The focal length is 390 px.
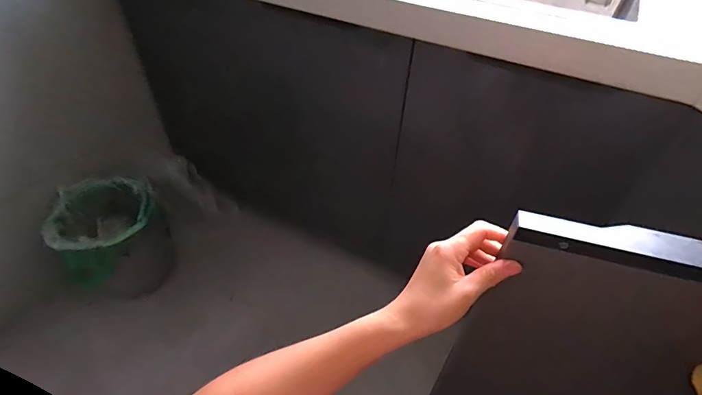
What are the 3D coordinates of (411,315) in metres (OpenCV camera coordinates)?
(0.056, 0.109, 0.357)

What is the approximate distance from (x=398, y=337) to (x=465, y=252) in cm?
10.2

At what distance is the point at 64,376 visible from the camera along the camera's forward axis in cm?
116.6

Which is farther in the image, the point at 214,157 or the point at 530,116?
the point at 214,157

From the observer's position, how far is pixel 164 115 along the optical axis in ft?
3.650

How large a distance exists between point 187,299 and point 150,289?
0.123 metres

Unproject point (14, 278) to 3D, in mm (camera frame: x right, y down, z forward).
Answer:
(-811, 194, 930)

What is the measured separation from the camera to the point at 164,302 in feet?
3.753

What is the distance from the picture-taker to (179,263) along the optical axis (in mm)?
1112

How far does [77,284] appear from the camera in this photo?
99.6 centimetres

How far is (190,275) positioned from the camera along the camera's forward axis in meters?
1.154

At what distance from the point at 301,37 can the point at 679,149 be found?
902 millimetres

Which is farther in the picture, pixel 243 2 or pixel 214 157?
pixel 214 157

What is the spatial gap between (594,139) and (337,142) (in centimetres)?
77.3

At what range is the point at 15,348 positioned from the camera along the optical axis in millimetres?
1049

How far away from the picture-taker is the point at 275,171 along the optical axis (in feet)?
4.622

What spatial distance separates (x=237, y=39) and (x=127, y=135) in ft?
1.412

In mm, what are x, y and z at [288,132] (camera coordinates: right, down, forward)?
(-207, -219, 1291)

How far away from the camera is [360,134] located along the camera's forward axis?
4.482 feet

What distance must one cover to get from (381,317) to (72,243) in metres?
0.867

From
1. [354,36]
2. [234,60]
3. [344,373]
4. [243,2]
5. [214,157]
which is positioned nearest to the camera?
[344,373]

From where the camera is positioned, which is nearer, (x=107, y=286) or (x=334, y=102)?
(x=107, y=286)

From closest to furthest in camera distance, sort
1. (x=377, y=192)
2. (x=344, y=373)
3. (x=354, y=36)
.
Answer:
(x=344, y=373) → (x=354, y=36) → (x=377, y=192)
